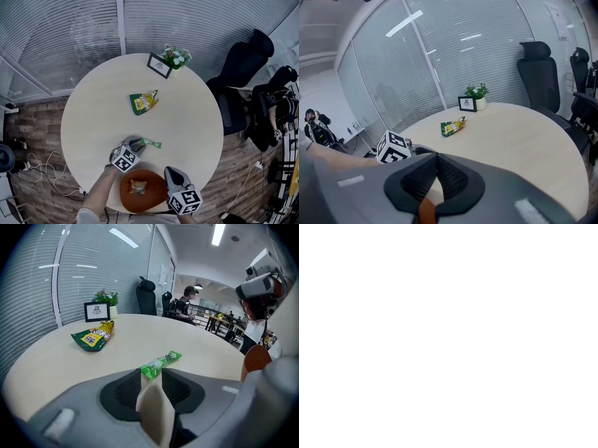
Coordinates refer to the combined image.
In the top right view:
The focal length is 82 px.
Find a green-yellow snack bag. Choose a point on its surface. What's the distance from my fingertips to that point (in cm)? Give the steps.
Where the fingertips would meet: pixel (431, 152), depth: about 10.7 cm
Green-yellow snack bag: pixel (453, 127), depth: about 43.8 cm
Forward = object depth - fingertip depth = 43.8 - 10.7 = 33.1 cm
Right of the fingertips: about 9.5 cm
Down from the fingertips: about 2.1 cm
Total distance = sqrt(forward^2 + right^2 + down^2) = sqrt(33.1^2 + 9.5^2 + 2.1^2) = 34.5 cm
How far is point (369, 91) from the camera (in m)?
1.041
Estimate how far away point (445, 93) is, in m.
0.796
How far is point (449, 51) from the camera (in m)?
0.617
